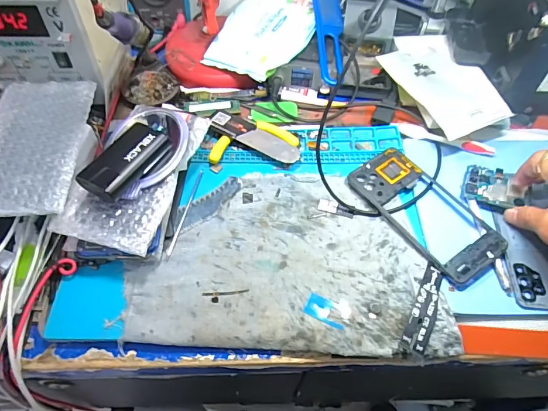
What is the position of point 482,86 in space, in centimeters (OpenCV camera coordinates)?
(25.7, -14.7, 48.1)

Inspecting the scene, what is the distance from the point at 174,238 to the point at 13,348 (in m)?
0.159

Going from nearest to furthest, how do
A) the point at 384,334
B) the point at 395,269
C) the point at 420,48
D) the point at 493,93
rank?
the point at 384,334
the point at 395,269
the point at 493,93
the point at 420,48

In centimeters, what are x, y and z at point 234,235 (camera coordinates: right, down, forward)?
(-4.0, 3.0, 39.3)

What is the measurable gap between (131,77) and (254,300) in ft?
1.148

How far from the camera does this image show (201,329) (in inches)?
13.27

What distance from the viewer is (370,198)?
40.8 centimetres

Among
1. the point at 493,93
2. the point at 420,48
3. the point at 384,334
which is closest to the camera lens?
the point at 384,334

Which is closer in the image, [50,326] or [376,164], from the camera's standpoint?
[50,326]

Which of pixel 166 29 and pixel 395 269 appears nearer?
pixel 395 269

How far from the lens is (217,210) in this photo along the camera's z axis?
1.335 ft

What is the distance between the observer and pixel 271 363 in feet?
1.101

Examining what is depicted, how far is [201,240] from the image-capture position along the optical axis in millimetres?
389

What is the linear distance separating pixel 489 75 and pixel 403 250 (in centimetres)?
28.6

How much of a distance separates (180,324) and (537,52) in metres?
0.473

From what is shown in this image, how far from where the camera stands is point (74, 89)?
1.427 ft

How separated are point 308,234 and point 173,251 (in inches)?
5.28

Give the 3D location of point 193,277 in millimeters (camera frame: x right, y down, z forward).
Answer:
(-75, 68, 365)

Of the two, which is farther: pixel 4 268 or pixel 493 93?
pixel 493 93

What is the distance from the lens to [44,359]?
33.3 centimetres

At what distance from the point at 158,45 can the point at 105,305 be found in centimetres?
37.9

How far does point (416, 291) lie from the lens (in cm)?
35.4

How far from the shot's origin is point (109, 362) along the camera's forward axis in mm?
332
